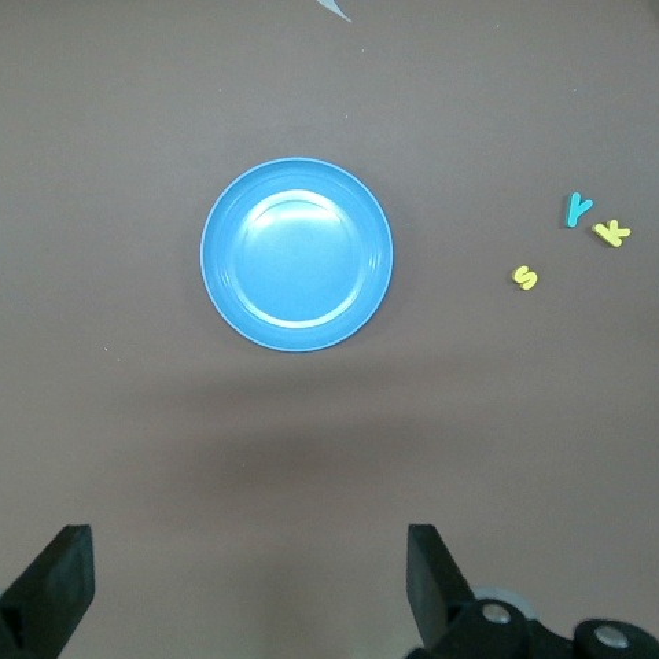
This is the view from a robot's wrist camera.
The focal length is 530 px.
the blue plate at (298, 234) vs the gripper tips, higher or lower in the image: Higher
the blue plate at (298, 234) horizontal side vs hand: Right
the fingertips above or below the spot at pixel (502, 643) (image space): Above
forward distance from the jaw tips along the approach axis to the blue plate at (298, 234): 16 inches
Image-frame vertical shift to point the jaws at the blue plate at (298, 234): Up
